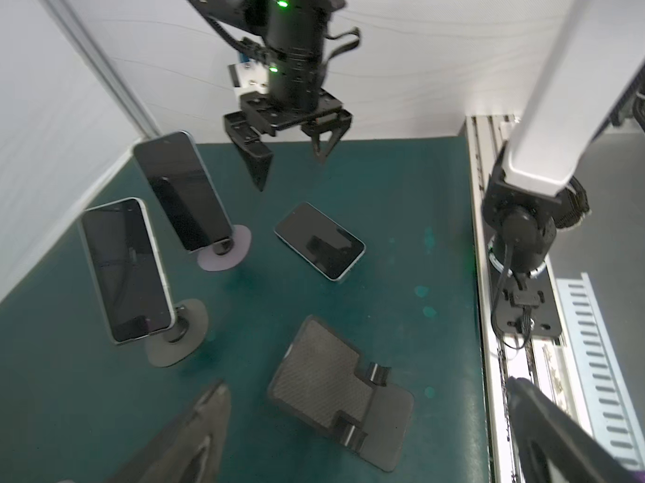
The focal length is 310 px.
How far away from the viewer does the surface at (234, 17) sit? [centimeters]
29.0 cm
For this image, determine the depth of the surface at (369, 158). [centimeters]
57.0 cm
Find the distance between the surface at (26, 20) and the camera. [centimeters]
59.7 cm
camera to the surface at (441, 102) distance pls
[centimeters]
56.3 cm
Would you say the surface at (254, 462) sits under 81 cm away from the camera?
Yes
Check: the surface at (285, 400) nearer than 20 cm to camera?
No
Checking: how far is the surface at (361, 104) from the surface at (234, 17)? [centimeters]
36.3 cm
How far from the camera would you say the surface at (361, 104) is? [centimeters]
60.9 cm
